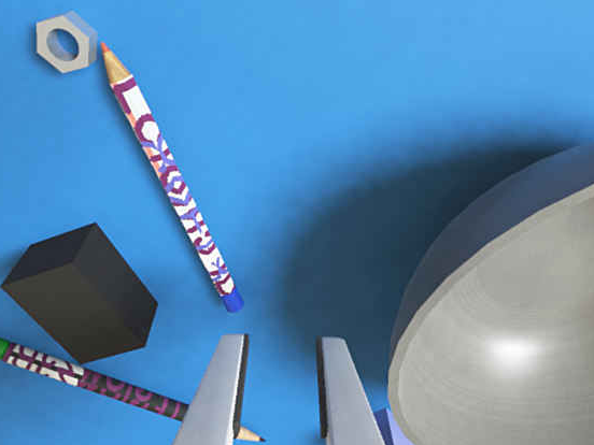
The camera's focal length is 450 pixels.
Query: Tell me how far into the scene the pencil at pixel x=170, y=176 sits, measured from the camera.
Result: 13.6 centimeters.
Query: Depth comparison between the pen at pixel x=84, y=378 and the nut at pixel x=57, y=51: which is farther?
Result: The pen.
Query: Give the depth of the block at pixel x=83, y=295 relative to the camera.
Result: 14.4 centimeters.
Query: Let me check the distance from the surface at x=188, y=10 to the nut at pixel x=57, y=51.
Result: 3.7 centimeters.
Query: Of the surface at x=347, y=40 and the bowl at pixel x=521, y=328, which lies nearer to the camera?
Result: The surface at x=347, y=40.
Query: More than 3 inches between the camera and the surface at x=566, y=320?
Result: Yes.
